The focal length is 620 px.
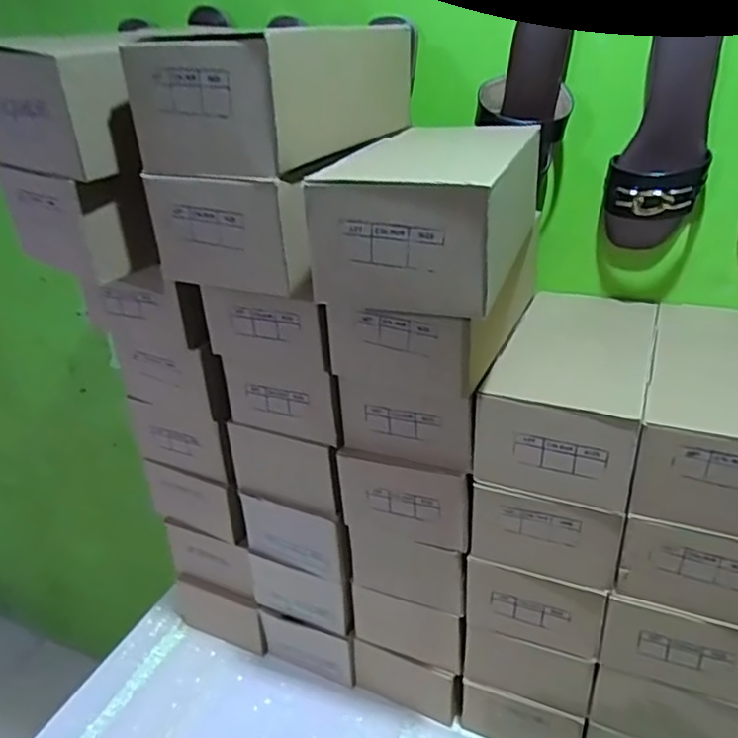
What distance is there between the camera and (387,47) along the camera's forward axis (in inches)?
24.03

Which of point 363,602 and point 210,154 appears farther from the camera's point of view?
point 363,602

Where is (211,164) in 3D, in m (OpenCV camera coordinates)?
(-0.127, -0.164, 0.495)

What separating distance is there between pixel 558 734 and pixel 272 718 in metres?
0.360

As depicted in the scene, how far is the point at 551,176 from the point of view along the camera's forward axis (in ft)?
2.324

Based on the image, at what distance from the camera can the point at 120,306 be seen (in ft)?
2.262

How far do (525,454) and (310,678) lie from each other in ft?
1.669

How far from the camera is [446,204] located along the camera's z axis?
0.422 m

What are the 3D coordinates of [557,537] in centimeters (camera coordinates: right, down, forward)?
(18.0, 16.1, 58.8)

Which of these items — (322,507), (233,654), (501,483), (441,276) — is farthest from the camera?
(233,654)

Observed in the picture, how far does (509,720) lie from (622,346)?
469 millimetres

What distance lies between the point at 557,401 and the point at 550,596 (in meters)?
0.219

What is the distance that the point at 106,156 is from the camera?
53.1 centimetres

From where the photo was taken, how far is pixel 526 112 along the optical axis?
673 millimetres

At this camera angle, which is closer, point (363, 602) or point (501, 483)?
point (501, 483)

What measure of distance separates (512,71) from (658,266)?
274 mm

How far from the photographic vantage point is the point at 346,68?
55.5 centimetres

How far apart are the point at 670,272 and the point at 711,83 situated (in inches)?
7.84

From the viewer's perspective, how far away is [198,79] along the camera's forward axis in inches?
18.21

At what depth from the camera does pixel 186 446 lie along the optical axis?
0.770 metres

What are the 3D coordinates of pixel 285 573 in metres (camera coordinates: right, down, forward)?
(-0.110, 0.268, 0.809)

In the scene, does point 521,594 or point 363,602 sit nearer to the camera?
point 521,594

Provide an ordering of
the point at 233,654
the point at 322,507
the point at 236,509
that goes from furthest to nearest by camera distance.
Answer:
the point at 233,654 > the point at 236,509 > the point at 322,507
